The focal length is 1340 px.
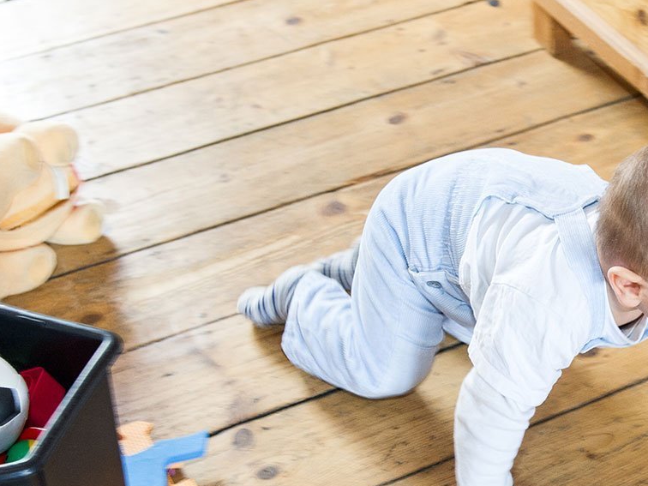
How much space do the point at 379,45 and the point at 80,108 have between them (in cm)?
45

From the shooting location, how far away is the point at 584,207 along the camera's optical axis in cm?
120

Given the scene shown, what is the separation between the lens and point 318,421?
1462 mm

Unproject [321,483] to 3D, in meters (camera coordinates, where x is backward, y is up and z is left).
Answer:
(-1.39, -0.25, 0.00)

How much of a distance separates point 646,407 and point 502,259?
1.13ft

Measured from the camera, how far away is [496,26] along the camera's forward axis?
6.85 feet

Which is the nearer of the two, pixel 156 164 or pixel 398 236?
pixel 398 236

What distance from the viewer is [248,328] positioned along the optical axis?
1599 millimetres

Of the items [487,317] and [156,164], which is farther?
[156,164]

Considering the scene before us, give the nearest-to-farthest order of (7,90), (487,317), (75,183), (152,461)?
(487,317) < (152,461) < (75,183) < (7,90)

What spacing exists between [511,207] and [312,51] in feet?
2.96

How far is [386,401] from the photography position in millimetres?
1476

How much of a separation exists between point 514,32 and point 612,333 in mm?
964

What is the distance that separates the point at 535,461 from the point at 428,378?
0.57 feet

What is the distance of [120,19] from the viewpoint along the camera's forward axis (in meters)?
2.19

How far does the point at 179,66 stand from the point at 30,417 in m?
0.89

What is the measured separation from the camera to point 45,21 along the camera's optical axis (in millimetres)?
2197

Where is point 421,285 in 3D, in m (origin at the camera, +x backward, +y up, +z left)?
(-1.34, -0.04, -0.10)

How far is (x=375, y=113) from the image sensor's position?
75.8 inches

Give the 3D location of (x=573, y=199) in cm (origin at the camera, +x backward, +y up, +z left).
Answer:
(-121, 4, -23)

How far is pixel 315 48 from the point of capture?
208 centimetres

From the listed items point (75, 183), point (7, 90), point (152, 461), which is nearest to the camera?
point (152, 461)

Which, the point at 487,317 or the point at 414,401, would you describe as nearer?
the point at 487,317
